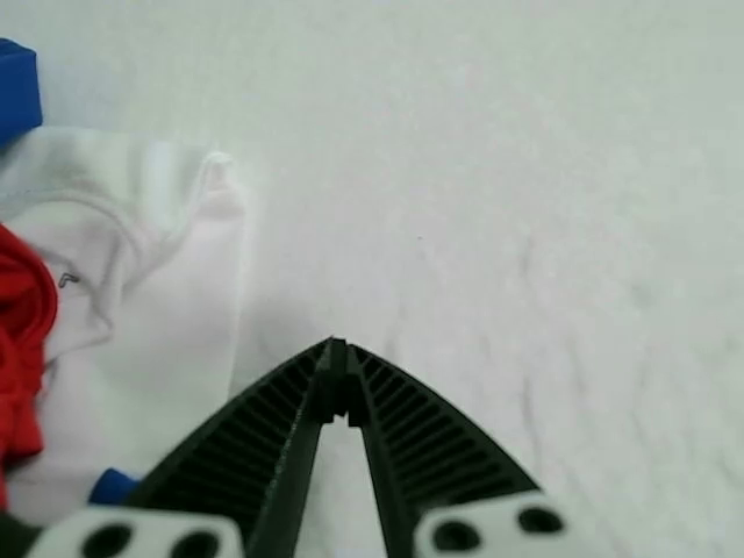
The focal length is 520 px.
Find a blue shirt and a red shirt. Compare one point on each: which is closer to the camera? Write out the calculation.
Blue shirt: pixel (13, 83), depth ≈ 15.4 cm
Red shirt: pixel (18, 337), depth ≈ 13.2 cm
Depths: 13.2 < 15.4
Closer to the camera: red shirt
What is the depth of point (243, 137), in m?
0.177
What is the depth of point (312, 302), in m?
0.160
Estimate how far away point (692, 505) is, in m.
0.139
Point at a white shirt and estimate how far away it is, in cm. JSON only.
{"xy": [151, 301], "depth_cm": 15.3}
